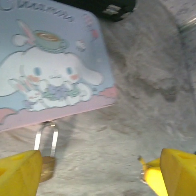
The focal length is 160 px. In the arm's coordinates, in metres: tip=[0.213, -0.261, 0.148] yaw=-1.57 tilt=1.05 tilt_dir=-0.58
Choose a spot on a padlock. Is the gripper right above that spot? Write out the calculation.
Padlock: pixel (47, 165)
Going straight down, the gripper lands at: (48, 157)
Gap right in the image ≈ 0.028 m
Gap up in the image ≈ -0.010 m
Image right, in the arm's axes = (cos(yaw), sin(yaw)) = (cos(-1.57), sin(-1.57)) = (0.001, -1.000)
Image up, in the arm's axes = (-sin(yaw), cos(yaw)) = (1.000, 0.001)
Move = gap right * image right + gap up * image up = 0.028 * (0.001, -1.000) + (-0.010) * (1.000, 0.001) = (-0.010, -0.028) m
Target = tip + move = (0.213, -0.261) + (-0.010, -0.028) = (0.203, -0.289) m
Length of the move = sqrt((-0.010)^2 + (-0.028)^2) = 0.030 m
Lined up (within 0.02 m)? 0.030 >= 0.02, so no
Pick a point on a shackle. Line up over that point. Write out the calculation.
Shackle: pixel (45, 139)
Going straight down, the gripper lands at: (48, 157)
Gap right in the image ≈ 0.031 m
Gap up in the image ≈ 0.022 m
Image right, in the arm's axes = (cos(yaw), sin(yaw)) = (cos(-1.57), sin(-1.57)) = (0.001, -1.000)
Image up, in the arm's axes = (-sin(yaw), cos(yaw)) = (1.000, 0.001)
Move = gap right * image right + gap up * image up = 0.031 * (0.001, -1.000) + 0.022 * (1.000, 0.001) = (0.022, -0.031) m
Target = tip + move = (0.213, -0.261) + (0.022, -0.031) = (0.235, -0.292) m
Length of the move = sqrt(0.022^2 + (-0.031)^2) = 0.038 m
Lined up before moving (within 0.02 m)? 0.038 >= 0.02, so no
